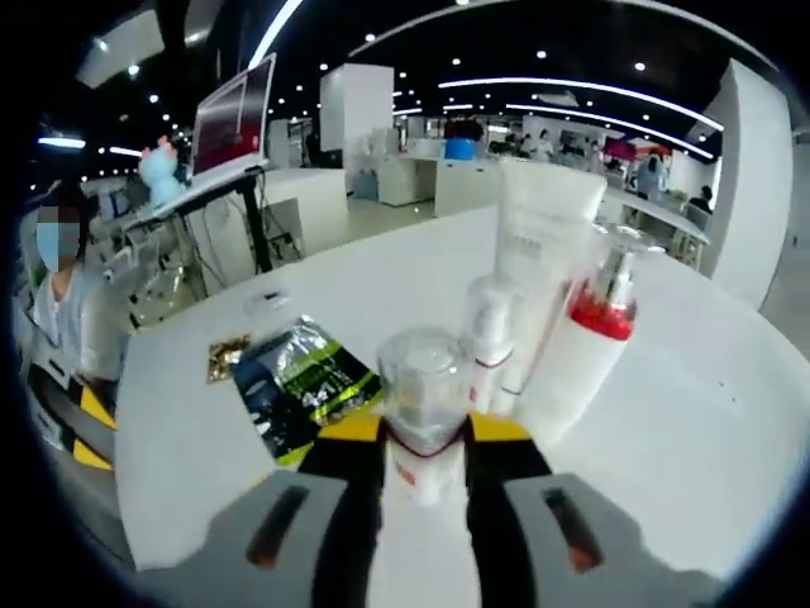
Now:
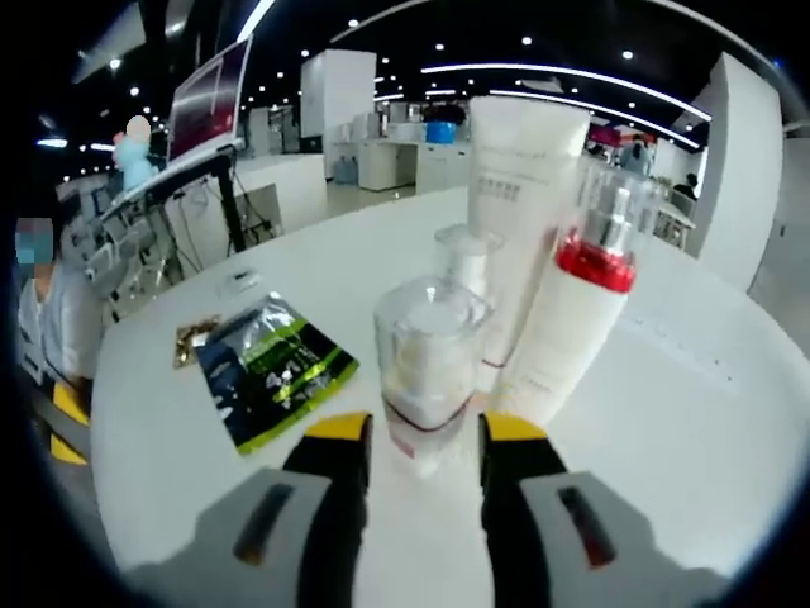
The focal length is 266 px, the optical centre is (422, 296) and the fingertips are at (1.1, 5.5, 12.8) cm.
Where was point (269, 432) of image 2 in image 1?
[305, 447]
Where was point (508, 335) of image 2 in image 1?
[525, 367]
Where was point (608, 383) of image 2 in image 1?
[616, 408]
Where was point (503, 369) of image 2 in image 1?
[519, 396]
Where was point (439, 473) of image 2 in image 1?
[440, 499]
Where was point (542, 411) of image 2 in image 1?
[551, 433]
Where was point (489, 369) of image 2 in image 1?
[507, 395]
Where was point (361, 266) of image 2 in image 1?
[387, 292]
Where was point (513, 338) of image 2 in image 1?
[529, 371]
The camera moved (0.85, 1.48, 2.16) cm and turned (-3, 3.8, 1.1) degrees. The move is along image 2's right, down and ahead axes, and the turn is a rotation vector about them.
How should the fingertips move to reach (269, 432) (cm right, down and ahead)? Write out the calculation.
In image 1: (305, 447)
Lens distortion: too large to triangulate
Depth ~ 14.2 cm
Right of the camera ~ -10.5 cm
Down from the camera ~ 9.3 cm
Offset = (right, down, depth) - fingertips = (-10.5, 9.3, 14.2) - (1.1, 5.5, 12.8) = (-11.6, 3.8, 1.4) cm
Between the fingers? no
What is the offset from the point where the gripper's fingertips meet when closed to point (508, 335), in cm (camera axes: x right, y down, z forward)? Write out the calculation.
In image 1: (525, 367)
Lens distortion: too large to triangulate
Depth ~ 14.0 cm
Right of the camera ~ 4.7 cm
Down from the camera ~ 2.1 cm
Offset = (right, down, depth) - fingertips = (4.7, 2.1, 14.0) - (1.1, 5.5, 12.8) = (3.6, -3.4, 1.2) cm
Between the fingers? no
